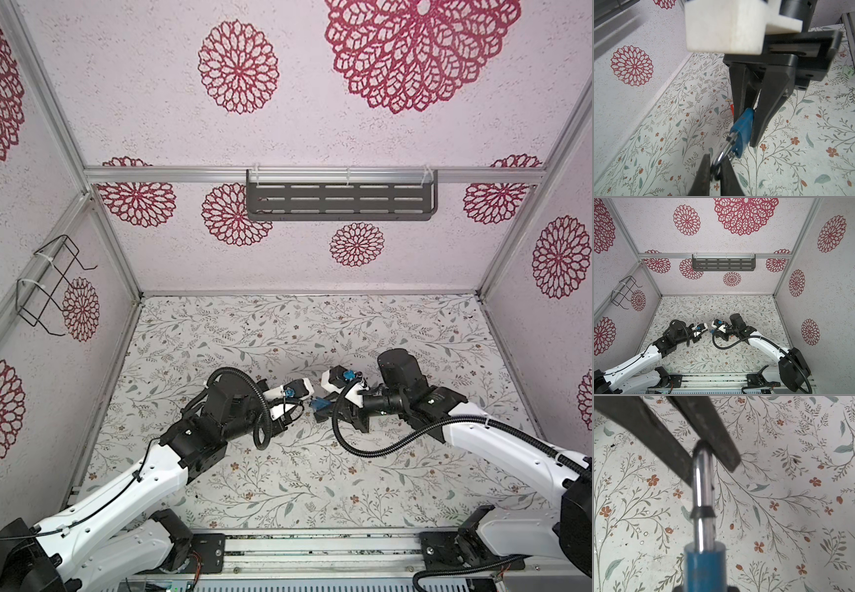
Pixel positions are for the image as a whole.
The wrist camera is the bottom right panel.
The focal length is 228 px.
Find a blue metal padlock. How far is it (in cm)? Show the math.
Pixel: (703, 565)
Opposite edges: (685, 561), (726, 560)
Apparent span = √((726 - 685)² + (561 - 560)²) = 41 px
Physical span ≈ 1.3 cm
Depth = focal length · physical span / apparent span = 228 · 1.3 / 41 = 7.2 cm
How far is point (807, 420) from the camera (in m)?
0.425
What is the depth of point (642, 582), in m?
0.270
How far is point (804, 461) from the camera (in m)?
0.370
